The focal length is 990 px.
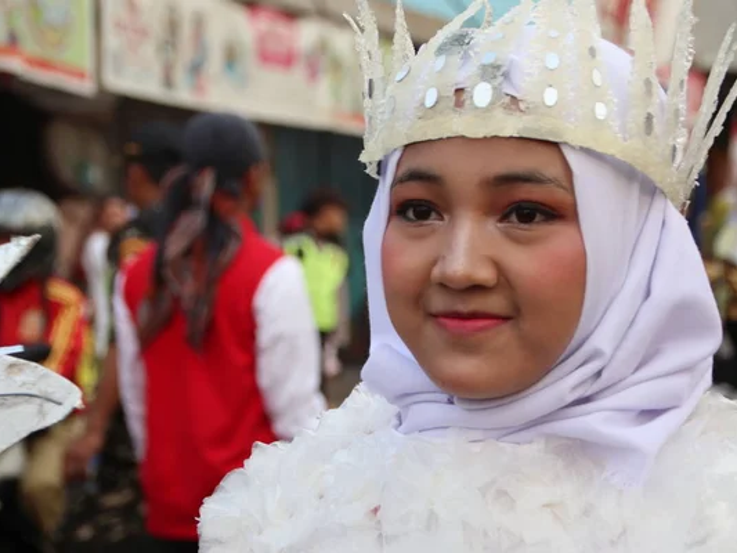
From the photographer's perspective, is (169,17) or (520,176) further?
(169,17)

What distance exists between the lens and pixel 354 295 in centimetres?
1073

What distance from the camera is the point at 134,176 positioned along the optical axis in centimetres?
439

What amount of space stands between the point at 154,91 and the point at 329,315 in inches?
79.3

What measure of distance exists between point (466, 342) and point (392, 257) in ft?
0.58

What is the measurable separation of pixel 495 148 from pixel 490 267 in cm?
16

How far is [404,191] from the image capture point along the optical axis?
142cm

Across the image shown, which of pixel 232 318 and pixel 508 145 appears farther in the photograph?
pixel 232 318

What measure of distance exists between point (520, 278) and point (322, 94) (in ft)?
24.1

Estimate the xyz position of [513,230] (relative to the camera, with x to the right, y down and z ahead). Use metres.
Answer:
(0.19, -0.06, 1.32)

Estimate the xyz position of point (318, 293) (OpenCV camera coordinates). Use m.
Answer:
(-0.36, 0.12, 7.09)

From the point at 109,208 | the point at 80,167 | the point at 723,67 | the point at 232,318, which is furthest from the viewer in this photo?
the point at 80,167

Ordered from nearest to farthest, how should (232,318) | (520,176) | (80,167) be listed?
(520,176)
(232,318)
(80,167)

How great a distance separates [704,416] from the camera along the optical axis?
57.4 inches

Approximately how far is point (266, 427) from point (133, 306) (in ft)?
1.94

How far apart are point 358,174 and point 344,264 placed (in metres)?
3.16

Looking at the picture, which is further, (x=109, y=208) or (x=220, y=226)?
(x=109, y=208)

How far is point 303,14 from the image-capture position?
313 inches

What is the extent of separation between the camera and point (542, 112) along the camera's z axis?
1.34m

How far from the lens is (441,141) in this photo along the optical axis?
138cm

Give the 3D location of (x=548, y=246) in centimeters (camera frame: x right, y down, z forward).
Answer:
(24, -4, 132)

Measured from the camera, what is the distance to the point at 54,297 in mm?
3851

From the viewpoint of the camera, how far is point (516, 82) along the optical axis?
137 cm
